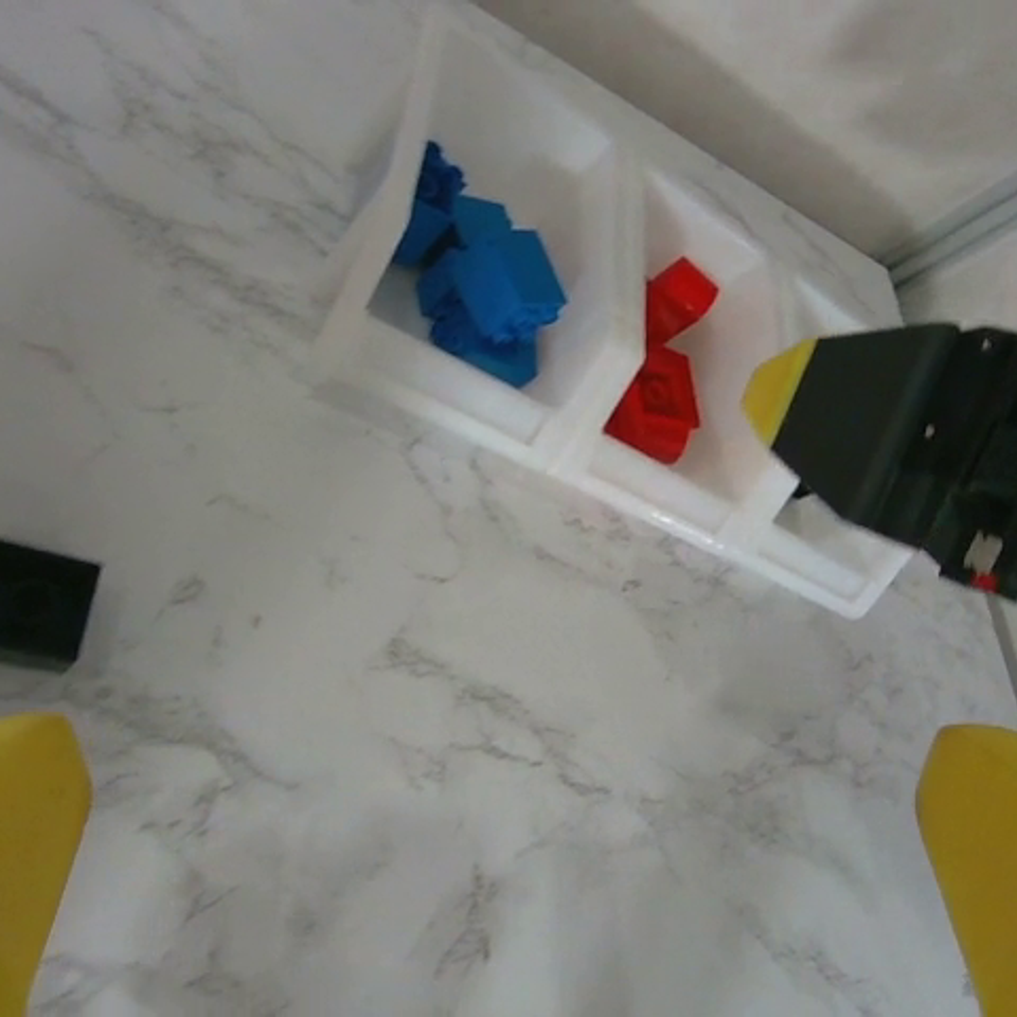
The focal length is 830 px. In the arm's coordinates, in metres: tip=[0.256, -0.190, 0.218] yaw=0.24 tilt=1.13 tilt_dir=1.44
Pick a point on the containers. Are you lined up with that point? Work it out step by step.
Containers: pixel (433, 395)
Where the gripper would land if lowered vertically: (76, 861)
Error right in the picture ~ 0.091 m
Error up in the picture ~ 0.185 m
Picture right, in the arm's axes = (cos(yaw), sin(yaw)) = (cos(0.24), sin(0.24)) = (0.971, 0.238)
Picture up, in the arm's axes = (-sin(yaw), cos(yaw)) = (-0.238, 0.971)
Move = error right * picture right + error up * picture up = 0.091 * (0.971, 0.238) + 0.185 * (-0.238, 0.971) = (0.044, 0.201) m
Target = tip + move = (0.256, -0.190) + (0.044, 0.201) = (0.300, 0.011) m
Distance to move = sqrt(0.044**2 + 0.201**2) = 0.206 m
Lined up (within 0.02 m)? 0.206 >= 0.02, so no
